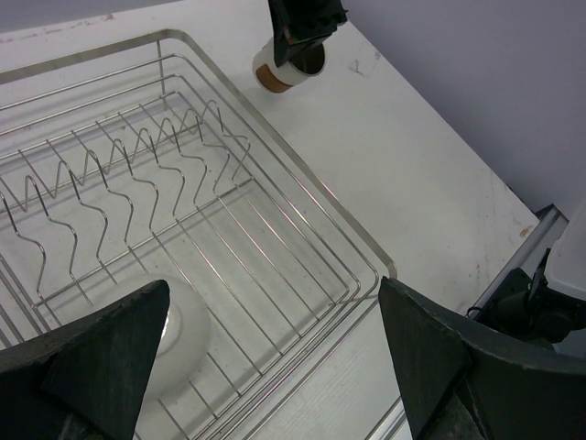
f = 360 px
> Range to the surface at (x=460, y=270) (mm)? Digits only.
549
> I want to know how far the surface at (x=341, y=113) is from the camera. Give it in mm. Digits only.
620
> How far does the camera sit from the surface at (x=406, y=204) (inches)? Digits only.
23
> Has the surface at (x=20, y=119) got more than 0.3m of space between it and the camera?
yes
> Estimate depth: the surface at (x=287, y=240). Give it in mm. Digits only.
480
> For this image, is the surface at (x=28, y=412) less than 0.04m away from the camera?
no
